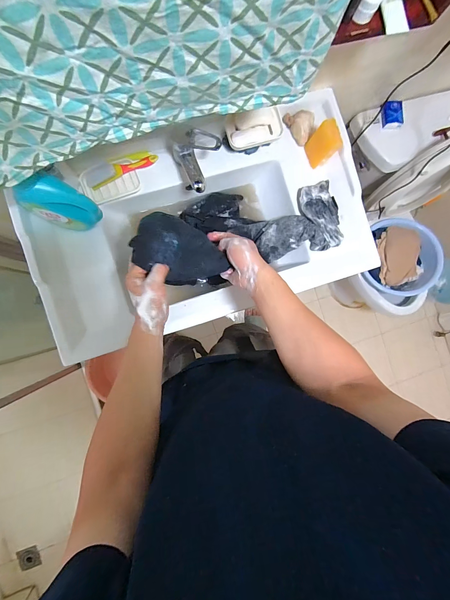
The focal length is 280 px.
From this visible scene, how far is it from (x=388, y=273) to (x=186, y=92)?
1115 millimetres

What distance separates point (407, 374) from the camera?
1.632 meters

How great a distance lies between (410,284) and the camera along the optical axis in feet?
4.026

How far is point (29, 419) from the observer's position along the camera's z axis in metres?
1.515

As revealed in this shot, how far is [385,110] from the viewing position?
0.830m

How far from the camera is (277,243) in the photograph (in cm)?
73.7

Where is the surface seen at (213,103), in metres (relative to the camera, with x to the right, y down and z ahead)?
(-0.015, -0.275, 0.392)

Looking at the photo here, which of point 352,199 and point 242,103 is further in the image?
point 352,199

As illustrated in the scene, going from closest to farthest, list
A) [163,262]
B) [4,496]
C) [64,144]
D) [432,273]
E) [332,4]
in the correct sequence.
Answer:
1. [332,4]
2. [64,144]
3. [163,262]
4. [432,273]
5. [4,496]

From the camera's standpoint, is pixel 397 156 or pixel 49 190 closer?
pixel 49 190

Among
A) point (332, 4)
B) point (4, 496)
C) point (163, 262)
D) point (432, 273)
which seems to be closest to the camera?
point (332, 4)

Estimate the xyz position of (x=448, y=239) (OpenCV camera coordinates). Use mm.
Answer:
(1106, -298, 1385)

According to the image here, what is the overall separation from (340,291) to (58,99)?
1441mm

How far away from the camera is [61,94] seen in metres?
0.314

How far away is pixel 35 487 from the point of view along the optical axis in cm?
152.5

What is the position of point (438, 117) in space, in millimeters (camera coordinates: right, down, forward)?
(653, -556, 856)

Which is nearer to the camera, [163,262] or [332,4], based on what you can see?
[332,4]

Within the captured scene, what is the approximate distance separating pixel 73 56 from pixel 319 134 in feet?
1.773

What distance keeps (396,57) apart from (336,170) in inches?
12.56

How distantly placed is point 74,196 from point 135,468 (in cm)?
49.8

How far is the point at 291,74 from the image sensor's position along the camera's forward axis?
0.371 m

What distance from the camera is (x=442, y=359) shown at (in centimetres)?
165.5

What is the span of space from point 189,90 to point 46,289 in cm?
51.2
